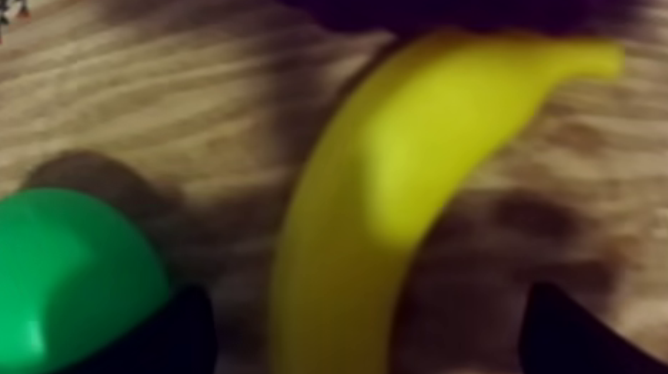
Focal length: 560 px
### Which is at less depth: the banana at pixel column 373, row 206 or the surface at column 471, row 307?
the banana at pixel column 373, row 206

